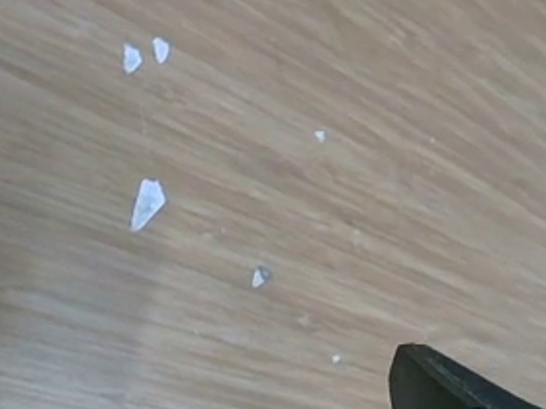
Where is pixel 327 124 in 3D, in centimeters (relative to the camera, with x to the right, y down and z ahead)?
(1.8, -2.7, 26.8)

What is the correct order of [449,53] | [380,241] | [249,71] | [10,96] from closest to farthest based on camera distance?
[10,96]
[249,71]
[380,241]
[449,53]

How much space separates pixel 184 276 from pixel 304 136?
0.065m

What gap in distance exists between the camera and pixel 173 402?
225 mm

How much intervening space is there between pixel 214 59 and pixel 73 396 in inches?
4.29

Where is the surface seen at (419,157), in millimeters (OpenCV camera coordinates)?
(54, -17, 296)

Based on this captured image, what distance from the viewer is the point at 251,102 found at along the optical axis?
9.74 inches

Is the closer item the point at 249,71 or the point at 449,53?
the point at 249,71

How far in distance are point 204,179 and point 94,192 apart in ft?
0.121

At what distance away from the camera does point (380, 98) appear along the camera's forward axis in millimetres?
284

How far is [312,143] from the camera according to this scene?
0.864 ft

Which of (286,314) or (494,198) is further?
(494,198)

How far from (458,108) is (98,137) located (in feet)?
0.514

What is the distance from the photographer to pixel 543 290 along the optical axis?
1.133 feet

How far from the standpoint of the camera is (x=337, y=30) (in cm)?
27.2

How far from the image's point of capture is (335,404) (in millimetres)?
267

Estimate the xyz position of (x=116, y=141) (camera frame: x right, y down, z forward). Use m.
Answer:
(-0.044, -0.018, 0.217)

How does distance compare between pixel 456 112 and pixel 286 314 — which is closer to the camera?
pixel 286 314

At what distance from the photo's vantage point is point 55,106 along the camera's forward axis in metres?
0.206

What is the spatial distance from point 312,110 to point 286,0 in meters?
0.036

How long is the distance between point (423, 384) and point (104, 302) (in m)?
0.108

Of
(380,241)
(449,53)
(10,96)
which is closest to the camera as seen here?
(10,96)

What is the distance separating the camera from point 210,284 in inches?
9.26
